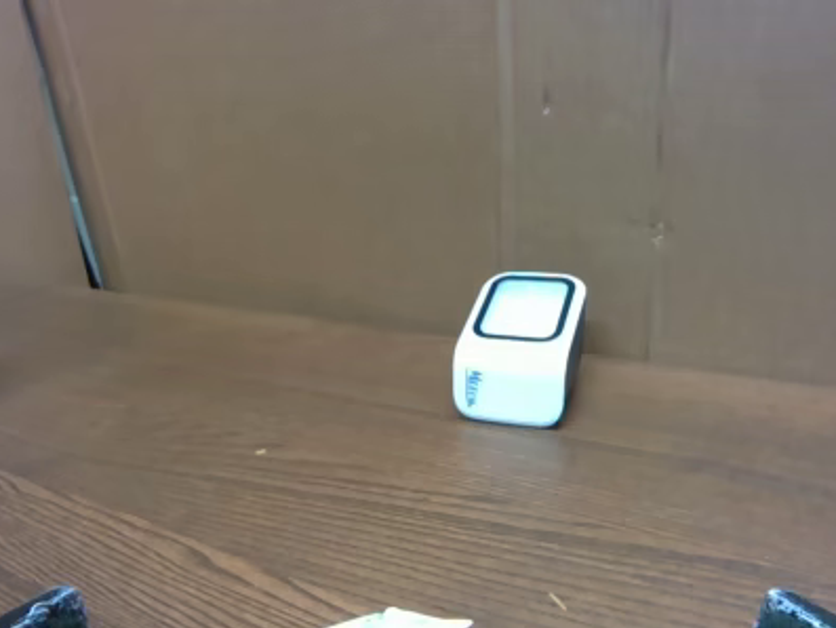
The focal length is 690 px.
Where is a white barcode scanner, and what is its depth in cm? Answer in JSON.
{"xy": [519, 346], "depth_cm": 52.5}
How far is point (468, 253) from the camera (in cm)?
69.5
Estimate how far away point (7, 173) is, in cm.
98.6
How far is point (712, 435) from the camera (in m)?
0.505
